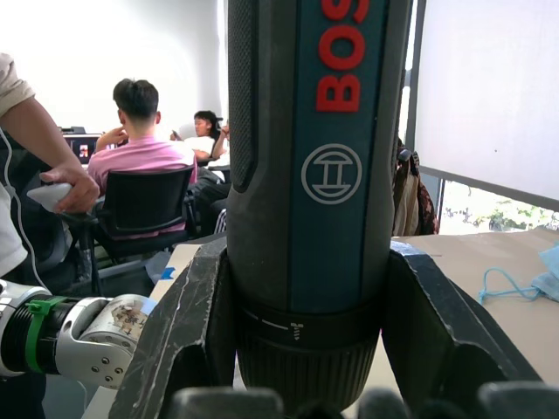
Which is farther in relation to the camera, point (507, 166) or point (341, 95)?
point (507, 166)

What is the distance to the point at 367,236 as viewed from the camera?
2.71 inches

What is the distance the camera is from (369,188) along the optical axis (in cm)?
6.5

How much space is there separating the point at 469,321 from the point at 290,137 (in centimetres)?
4.6

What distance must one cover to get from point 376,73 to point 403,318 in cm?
5.0

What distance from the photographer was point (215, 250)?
0.081 m

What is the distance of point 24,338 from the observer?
270mm

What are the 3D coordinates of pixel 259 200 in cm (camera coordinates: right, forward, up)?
(-0.4, 6.7, 0.2)

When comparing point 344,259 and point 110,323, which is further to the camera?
point 110,323

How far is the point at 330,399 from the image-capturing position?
0.268 feet

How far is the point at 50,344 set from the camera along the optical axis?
10.52 inches

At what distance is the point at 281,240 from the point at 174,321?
2.5 centimetres

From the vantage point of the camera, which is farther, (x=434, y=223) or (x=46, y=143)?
(x=434, y=223)

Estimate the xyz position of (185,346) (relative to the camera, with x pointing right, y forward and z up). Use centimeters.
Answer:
(-1.6, 5.7, -2.3)

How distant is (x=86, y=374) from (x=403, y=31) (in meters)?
0.315

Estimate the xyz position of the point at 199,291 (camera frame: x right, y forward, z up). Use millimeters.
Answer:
(-15, 66, -16)

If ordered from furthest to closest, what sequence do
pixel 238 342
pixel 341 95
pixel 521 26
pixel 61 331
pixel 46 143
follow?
pixel 521 26
pixel 46 143
pixel 61 331
pixel 238 342
pixel 341 95

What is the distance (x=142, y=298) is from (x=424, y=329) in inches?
10.91

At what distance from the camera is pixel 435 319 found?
0.061 metres

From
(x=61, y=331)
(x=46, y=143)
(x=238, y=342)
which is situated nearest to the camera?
(x=238, y=342)

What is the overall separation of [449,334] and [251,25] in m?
0.064

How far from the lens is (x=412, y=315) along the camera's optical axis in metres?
0.068

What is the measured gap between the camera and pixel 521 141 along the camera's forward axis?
0.936 m
